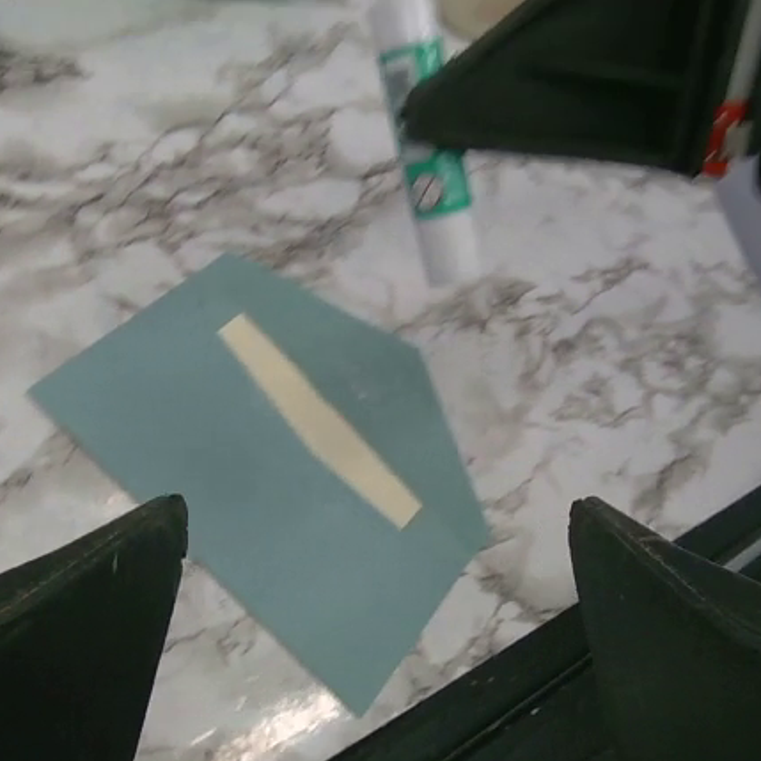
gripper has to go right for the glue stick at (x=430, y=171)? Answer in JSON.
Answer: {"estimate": true}
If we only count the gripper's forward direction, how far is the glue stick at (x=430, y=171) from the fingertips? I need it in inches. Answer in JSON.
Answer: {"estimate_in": 4}
